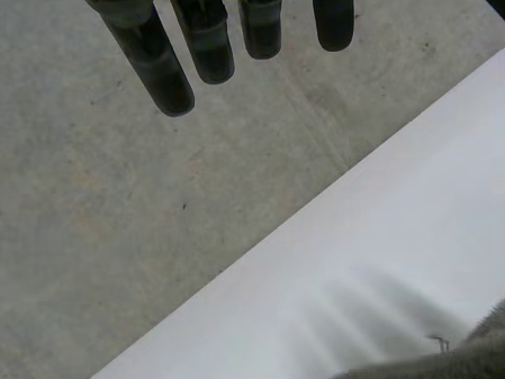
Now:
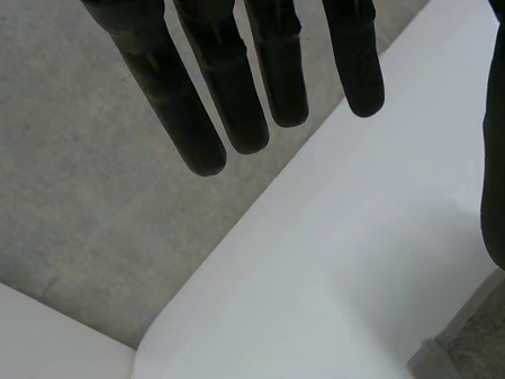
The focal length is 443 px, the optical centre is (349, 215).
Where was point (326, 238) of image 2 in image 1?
[233, 374]
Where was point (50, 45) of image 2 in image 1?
out of view
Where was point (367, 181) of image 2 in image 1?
[288, 316]
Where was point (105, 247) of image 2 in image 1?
out of view
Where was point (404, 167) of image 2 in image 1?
[326, 311]
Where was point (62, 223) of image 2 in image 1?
out of view
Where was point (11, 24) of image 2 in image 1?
out of view
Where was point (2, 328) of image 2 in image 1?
out of view
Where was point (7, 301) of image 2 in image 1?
out of view
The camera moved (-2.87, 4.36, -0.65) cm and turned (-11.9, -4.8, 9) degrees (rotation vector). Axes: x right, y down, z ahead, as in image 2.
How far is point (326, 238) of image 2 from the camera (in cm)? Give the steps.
Match in image 1: (233, 374)
Lens distortion: small
Without the rotation = (233, 374) rotated by (11.9, 4.8, -9) degrees = (294, 287)
Parallax in y = 287 - 238 = 49 px
Pixels from centre = 287 - 215 = 72 px
Depth = (focal length · move down - pixels from centre · move ahead) / parallax = (443 · 4.36 - 72 · (-0.65)) / 49 = (1931.48 - (-46.8)) / 49 = 1978.28 / 49 = 40.4 cm
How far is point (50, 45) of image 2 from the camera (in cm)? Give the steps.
Match in image 1: out of view, so can't triangulate
Depth ≈ 49.8 cm
